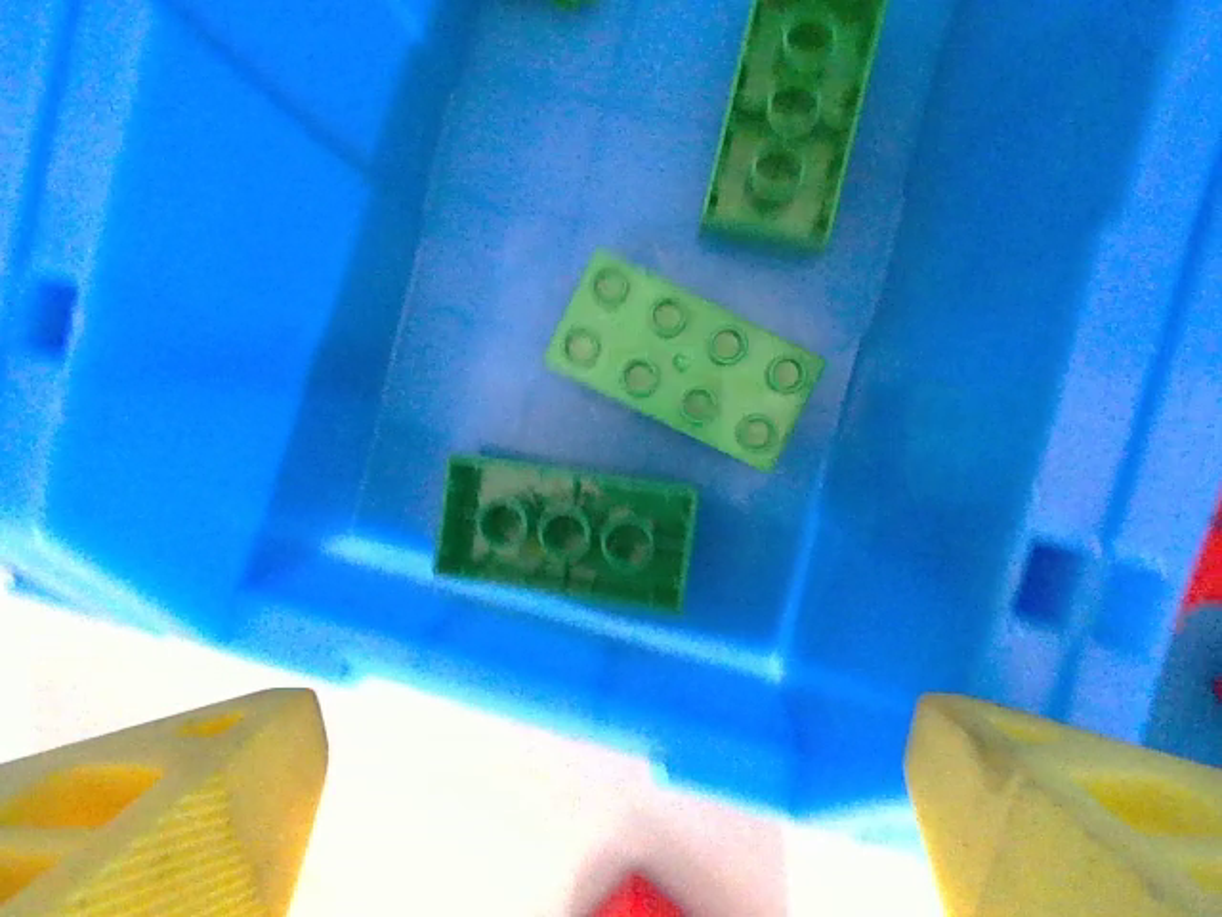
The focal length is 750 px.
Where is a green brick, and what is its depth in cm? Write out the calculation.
Pixel: (652, 344)
Opposite edges: (569, 305), (797, 416)
Size in pixels = √((797 - 569)² + (416 - 305)²) = 254 px
Physical size ≈ 6.4 cm
Depth = focal length · physical size / size in pixels = 750 · 6.4 / 254 = 18.9 cm
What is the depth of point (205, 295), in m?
0.130
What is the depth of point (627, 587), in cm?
18.8
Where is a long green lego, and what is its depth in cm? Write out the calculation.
Pixel: (808, 48)
Opposite edges: (731, 99), (856, 129)
Size in pixels = √((856 - 731)² + (129 - 99)²) = 129 px
Physical size ≈ 3.1 cm
Depth = focal length · physical size / size in pixels = 750 · 3.1 / 129 = 18.0 cm
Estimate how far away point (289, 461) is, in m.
0.173
